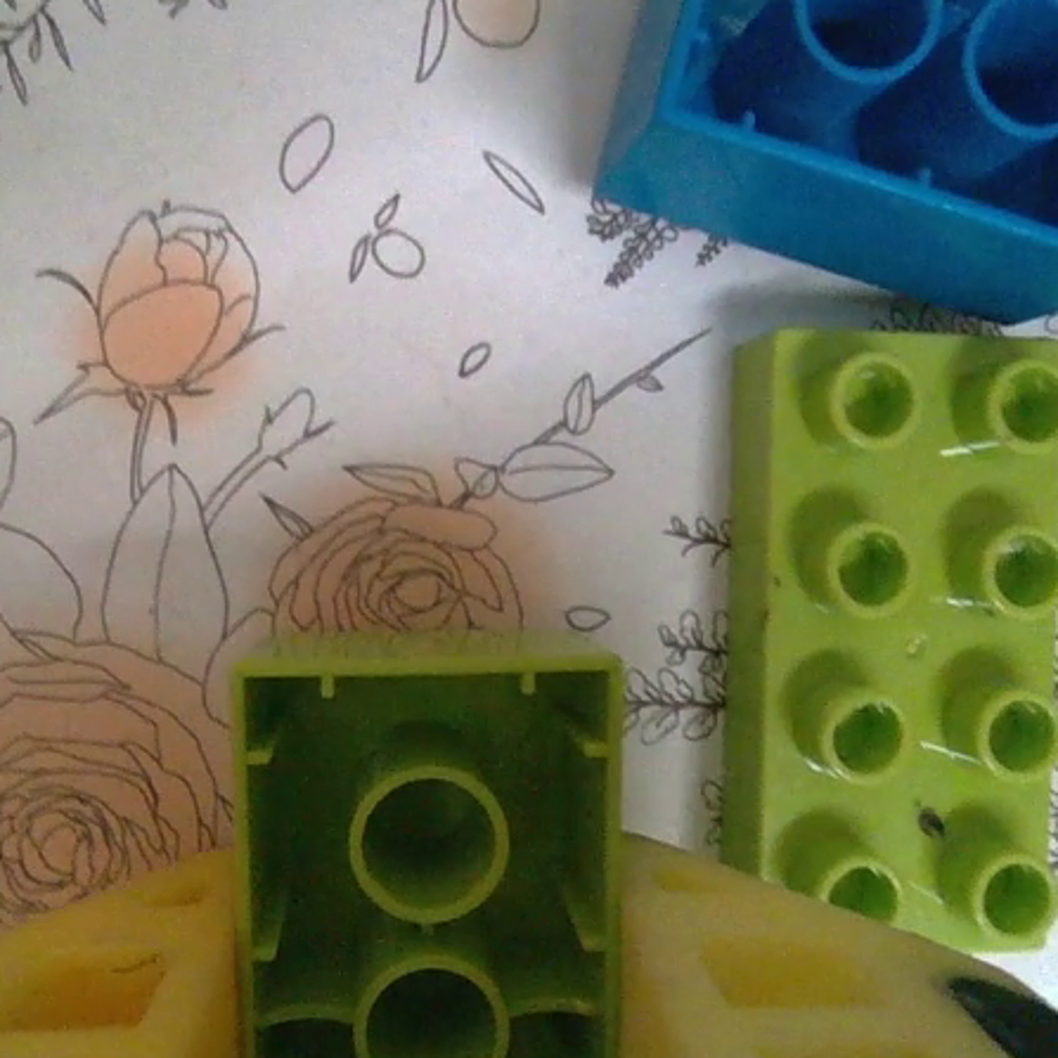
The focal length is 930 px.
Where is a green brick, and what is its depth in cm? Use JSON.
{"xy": [895, 737], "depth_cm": 8.8}
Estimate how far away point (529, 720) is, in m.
0.090
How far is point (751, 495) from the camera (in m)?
0.095
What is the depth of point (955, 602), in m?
0.092
